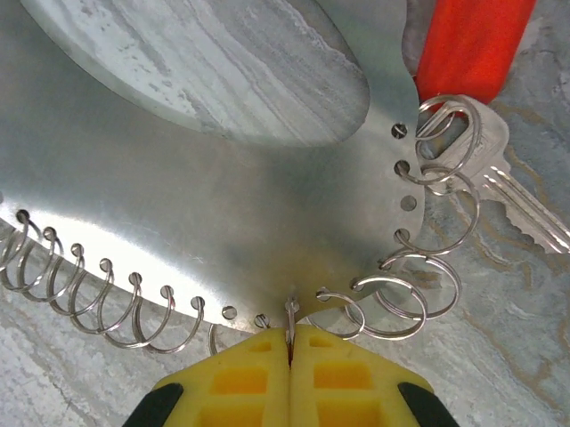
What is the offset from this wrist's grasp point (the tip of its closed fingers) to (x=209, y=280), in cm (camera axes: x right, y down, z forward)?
(-2.4, -1.5, 1.0)

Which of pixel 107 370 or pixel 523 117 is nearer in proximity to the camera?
pixel 523 117

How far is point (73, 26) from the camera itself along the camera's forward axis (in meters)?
0.098

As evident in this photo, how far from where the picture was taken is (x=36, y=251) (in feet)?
0.363

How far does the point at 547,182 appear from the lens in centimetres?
9.5

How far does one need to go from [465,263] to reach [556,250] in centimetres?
2.5

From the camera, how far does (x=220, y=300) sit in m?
0.104

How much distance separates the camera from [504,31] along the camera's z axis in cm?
8.4

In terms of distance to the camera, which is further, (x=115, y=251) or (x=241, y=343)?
(x=115, y=251)

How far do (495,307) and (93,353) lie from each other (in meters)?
0.127

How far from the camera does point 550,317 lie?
10.1 cm

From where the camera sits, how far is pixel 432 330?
0.341ft

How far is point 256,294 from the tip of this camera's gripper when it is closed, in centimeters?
1.8

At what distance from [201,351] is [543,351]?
0.104m

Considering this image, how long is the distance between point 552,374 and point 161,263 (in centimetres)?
12.2

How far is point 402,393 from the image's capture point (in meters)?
0.060

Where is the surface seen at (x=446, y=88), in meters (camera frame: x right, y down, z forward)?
(0.042, -0.033, 0.091)

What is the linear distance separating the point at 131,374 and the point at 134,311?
22mm

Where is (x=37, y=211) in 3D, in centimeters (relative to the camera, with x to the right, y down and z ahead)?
(-7.5, -0.1, 10.3)

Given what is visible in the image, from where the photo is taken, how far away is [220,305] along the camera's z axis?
10.5cm

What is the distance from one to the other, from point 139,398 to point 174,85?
3.99 inches

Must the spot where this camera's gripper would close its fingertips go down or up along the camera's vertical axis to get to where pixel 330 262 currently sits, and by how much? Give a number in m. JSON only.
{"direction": "up", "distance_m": 0.021}

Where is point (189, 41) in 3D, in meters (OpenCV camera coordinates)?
(-0.027, -0.048, 0.096)

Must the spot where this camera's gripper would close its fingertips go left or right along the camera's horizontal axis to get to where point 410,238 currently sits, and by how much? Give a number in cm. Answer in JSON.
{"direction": "right", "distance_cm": 3.4}
